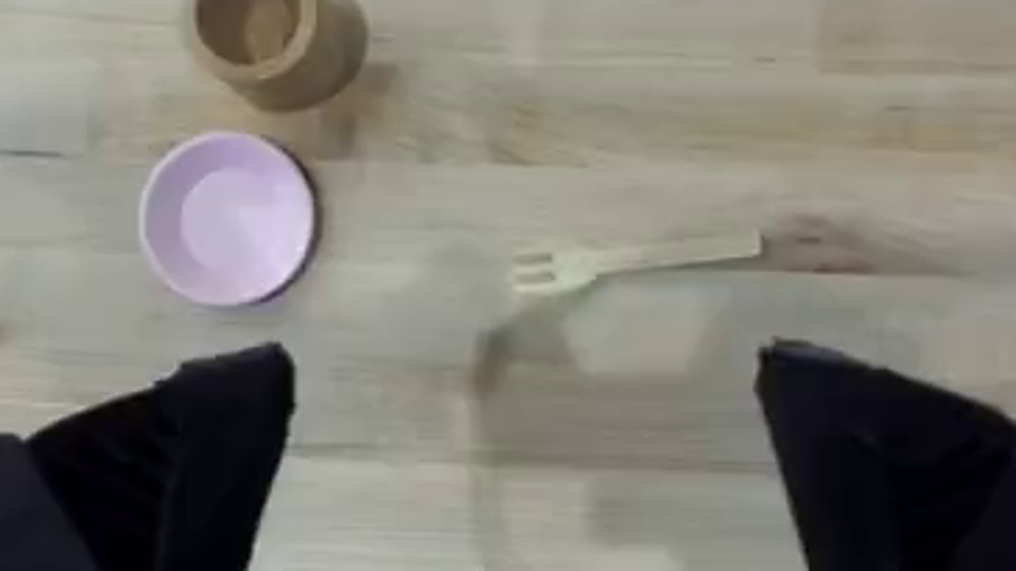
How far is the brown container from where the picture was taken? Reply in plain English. The depth is 43.9 cm.
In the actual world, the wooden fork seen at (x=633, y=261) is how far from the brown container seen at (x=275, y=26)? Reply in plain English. Around 18.7 cm.
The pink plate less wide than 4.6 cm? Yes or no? No.
